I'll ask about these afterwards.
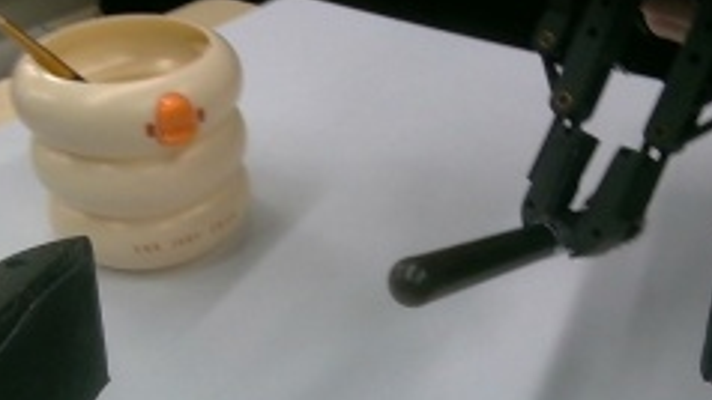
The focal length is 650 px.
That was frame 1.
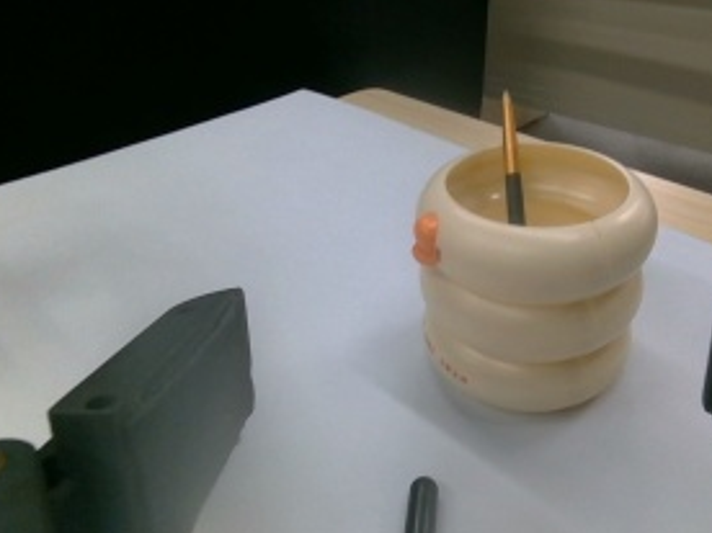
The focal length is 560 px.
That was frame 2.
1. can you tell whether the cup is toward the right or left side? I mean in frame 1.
Left
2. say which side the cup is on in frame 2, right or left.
Right
